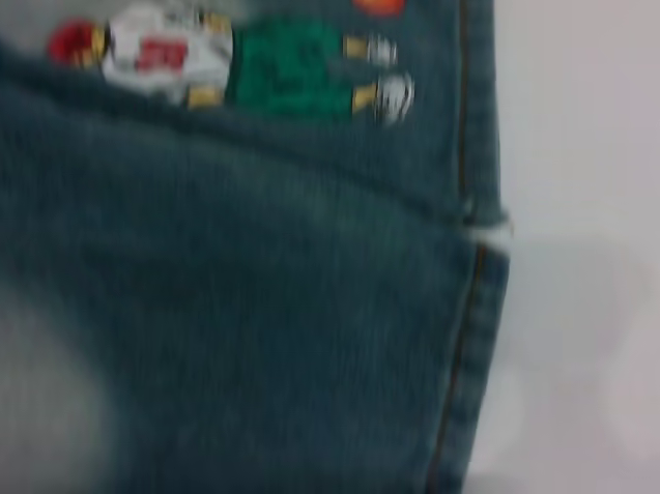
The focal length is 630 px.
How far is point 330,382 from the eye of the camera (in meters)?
0.237

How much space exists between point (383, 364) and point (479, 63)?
154mm

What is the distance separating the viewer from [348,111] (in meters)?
0.284

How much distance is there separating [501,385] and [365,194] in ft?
0.306

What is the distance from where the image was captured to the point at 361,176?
271mm

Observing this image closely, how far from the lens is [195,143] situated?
262 millimetres

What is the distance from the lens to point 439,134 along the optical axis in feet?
0.928

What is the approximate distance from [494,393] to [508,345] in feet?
0.066

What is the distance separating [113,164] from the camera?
0.253m

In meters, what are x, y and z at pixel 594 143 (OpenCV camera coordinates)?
(0.122, -0.048, 0.290)

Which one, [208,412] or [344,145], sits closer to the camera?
[208,412]

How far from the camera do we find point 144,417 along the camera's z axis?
0.227 meters

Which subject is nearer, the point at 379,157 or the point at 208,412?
the point at 208,412

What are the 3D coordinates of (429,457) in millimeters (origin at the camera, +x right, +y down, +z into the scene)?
(36, 77, 230)

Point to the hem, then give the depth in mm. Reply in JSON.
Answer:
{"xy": [485, 298], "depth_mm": 254}

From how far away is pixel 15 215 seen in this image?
0.827 ft
